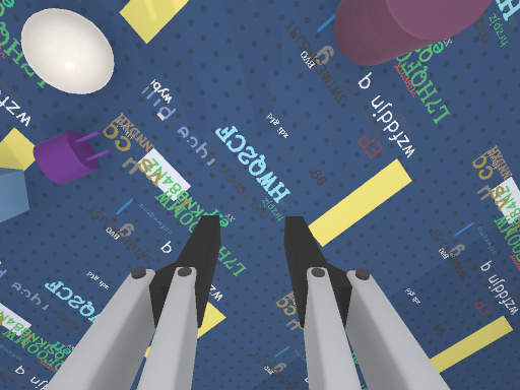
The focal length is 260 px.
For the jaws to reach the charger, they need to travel twelve centimetres left, three centimetres up and four centimetres forward.
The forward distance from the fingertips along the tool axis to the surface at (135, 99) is seven centimetres.
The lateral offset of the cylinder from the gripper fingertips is six centimetres right.
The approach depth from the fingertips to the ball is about three centimetres.
